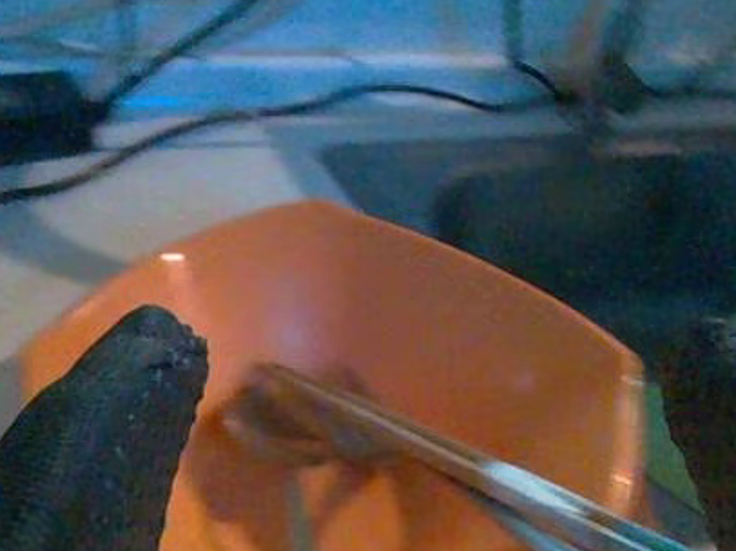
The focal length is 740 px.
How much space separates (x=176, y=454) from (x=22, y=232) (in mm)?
315

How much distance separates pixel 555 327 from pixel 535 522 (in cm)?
9.3

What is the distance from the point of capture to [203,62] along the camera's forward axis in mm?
475

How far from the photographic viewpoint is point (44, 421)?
0.233 ft

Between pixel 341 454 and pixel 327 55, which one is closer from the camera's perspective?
pixel 341 454

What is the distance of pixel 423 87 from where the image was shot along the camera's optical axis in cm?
57.5

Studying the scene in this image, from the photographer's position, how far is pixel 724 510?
85 mm

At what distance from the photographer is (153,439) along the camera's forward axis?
81 mm

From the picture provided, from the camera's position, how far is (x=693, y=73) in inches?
28.47

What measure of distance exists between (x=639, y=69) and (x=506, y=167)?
23.6cm

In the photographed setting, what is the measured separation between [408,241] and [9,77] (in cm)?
26.6

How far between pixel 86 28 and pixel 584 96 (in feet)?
1.266

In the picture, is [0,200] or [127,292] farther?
[0,200]

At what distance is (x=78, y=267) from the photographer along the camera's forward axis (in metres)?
0.350

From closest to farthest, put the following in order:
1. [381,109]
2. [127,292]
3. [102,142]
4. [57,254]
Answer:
[127,292], [57,254], [102,142], [381,109]

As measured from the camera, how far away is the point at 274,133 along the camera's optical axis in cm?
49.7

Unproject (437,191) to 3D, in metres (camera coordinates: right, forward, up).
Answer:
(0.046, 0.489, 0.055)

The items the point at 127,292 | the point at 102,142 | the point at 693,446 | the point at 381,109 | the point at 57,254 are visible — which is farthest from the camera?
the point at 381,109

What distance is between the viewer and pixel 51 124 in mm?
411

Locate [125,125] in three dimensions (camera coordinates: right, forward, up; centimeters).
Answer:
(-15.2, 46.0, 9.3)

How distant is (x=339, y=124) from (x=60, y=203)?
0.212 metres

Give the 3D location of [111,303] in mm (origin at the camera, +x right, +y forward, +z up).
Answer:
(-87, 247, -10)

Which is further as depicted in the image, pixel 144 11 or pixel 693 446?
pixel 144 11
